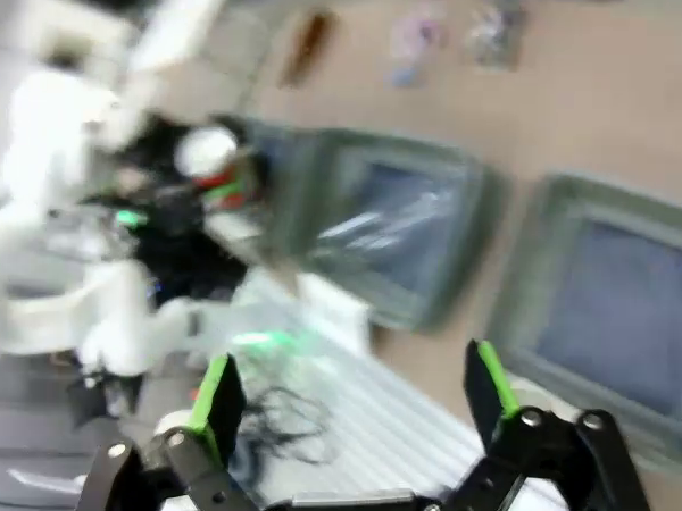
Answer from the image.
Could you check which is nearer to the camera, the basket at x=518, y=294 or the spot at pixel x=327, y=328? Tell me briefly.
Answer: The basket at x=518, y=294 is closer to the camera.
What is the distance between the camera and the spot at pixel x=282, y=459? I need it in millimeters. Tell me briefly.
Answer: 889 mm.
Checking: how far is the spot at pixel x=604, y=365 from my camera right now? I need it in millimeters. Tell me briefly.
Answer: It's 378 mm away.
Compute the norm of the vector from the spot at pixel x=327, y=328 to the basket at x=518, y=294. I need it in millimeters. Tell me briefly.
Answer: It's about 288 mm.
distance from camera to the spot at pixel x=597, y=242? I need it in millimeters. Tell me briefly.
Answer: Close to 405 mm.
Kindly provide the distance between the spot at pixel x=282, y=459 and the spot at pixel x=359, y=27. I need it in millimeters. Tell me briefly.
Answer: roughly 984 mm
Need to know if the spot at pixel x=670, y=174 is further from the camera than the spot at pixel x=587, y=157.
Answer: No
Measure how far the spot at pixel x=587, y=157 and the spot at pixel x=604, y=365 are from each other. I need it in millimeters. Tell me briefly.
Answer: Roughly 245 mm.
